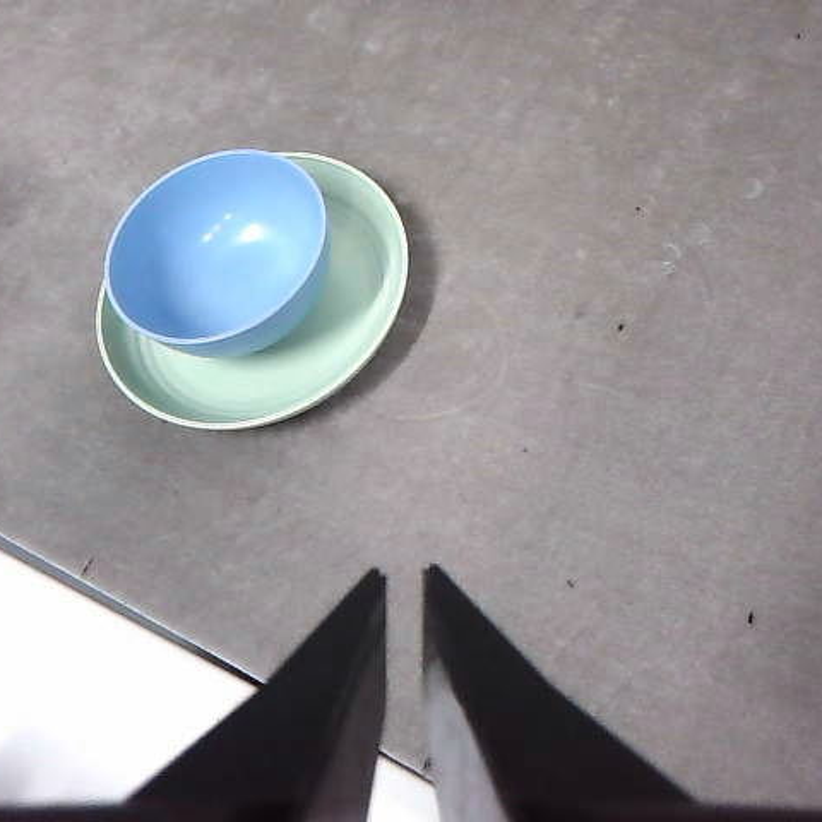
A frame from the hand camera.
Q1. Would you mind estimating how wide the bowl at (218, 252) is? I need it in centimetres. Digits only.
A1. 13.2

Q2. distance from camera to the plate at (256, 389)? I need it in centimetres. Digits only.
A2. 45.5

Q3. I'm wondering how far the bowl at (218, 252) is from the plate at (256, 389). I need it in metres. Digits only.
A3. 0.101

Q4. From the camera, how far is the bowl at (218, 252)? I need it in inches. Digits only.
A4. 19.4

